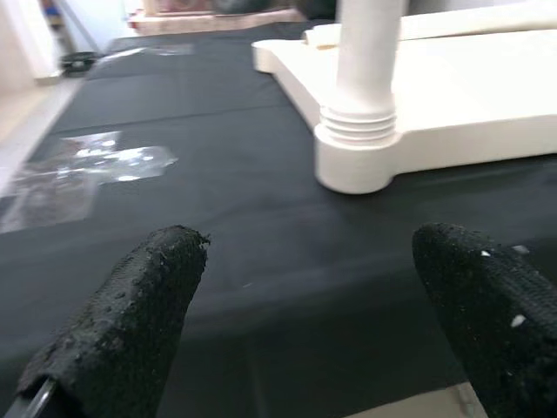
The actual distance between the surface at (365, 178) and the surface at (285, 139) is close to 11.8 cm.
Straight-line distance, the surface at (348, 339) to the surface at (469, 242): 12.3 cm.
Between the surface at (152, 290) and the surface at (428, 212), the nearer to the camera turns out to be the surface at (152, 290).
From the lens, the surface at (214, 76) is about 50.3 cm away.
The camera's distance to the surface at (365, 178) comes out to 22.8 cm.
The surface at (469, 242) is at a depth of 7.8 cm.
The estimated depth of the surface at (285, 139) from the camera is 32.5 cm.
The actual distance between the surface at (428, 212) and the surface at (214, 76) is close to 39.1 cm.
